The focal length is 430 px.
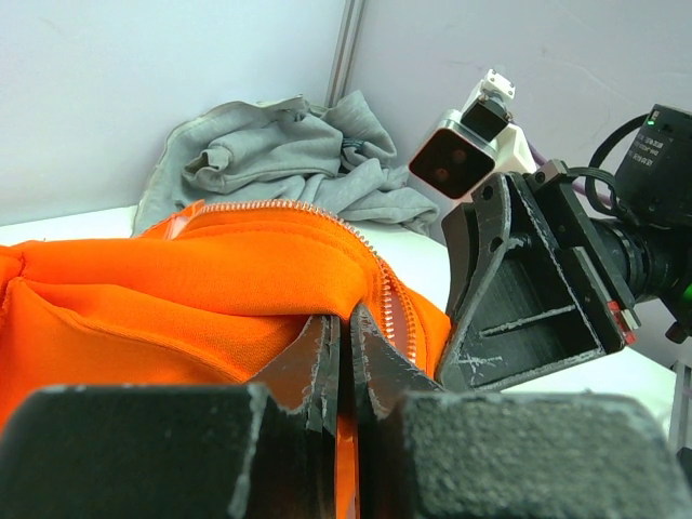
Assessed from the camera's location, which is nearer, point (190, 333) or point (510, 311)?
point (190, 333)

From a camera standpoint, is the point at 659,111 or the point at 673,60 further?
the point at 673,60

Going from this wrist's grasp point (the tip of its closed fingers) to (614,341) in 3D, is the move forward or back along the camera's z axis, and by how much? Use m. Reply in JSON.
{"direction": "forward", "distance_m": 0.032}

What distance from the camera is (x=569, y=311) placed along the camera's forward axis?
0.192m

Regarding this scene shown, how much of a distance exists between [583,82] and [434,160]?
1.516 ft

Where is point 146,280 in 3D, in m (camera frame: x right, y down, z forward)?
(-0.068, 0.006, 0.144)

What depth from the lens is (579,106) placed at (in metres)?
0.594

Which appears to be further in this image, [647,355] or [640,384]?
[647,355]

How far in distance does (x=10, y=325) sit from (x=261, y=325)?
95 mm

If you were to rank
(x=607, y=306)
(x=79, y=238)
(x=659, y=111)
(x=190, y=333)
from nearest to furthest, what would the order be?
(x=190, y=333), (x=607, y=306), (x=659, y=111), (x=79, y=238)

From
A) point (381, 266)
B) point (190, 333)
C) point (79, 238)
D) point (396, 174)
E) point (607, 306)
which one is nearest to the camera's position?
point (190, 333)

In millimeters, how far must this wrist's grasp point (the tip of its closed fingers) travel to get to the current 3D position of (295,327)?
25

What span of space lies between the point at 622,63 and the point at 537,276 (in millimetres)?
511

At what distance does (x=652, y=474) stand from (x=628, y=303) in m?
0.193

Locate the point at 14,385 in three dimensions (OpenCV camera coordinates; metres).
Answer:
(-0.115, 0.042, 0.146)

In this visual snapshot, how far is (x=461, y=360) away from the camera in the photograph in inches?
6.65

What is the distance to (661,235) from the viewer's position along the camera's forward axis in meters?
0.250

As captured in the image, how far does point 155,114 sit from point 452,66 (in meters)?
0.471

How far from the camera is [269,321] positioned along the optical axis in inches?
5.15

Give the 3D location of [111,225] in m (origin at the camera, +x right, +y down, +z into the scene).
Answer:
(-0.307, -0.050, 0.552)

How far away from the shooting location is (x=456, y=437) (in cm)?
3.7

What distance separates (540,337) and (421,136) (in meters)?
0.630

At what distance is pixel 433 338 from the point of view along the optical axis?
16.9 cm

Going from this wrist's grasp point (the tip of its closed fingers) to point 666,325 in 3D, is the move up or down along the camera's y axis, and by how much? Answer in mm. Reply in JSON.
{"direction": "down", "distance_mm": 71}

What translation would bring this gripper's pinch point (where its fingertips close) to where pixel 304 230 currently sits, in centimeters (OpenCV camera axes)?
(-1.4, -2.9, -0.5)

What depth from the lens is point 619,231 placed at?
0.768ft

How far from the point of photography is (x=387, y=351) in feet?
0.325
